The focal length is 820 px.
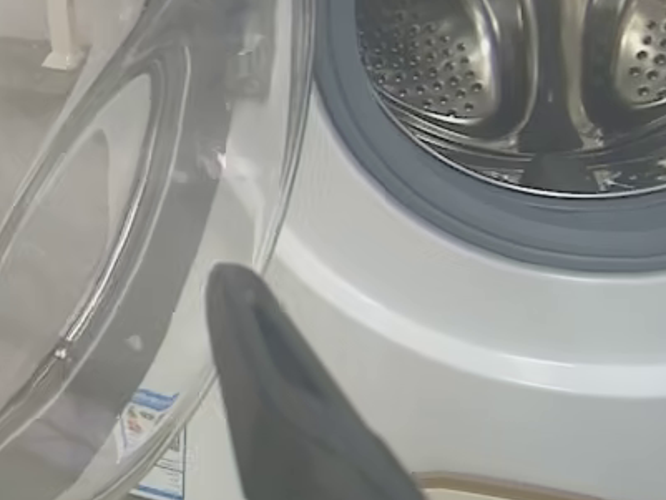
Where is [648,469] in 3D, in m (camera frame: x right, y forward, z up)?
(0.181, 0.592, -0.130)

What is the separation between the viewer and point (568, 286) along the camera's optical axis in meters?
0.554

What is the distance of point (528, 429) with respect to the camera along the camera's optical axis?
23.18 inches

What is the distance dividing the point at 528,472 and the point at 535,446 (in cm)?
2.2

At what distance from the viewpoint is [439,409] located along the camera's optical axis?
0.588 meters

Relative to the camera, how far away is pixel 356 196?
0.531m

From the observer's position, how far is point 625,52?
2.561ft

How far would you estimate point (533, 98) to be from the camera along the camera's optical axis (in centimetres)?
80.6

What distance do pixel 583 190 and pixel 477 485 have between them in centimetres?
20.4

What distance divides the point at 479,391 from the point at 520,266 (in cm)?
8.5

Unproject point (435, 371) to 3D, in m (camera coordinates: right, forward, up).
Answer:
(0.059, 0.573, -0.075)

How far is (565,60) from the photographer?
789 mm

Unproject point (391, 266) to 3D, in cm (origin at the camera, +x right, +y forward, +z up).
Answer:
(3.3, 55.5, -1.0)

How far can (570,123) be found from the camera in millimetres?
814

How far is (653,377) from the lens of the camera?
0.569 meters
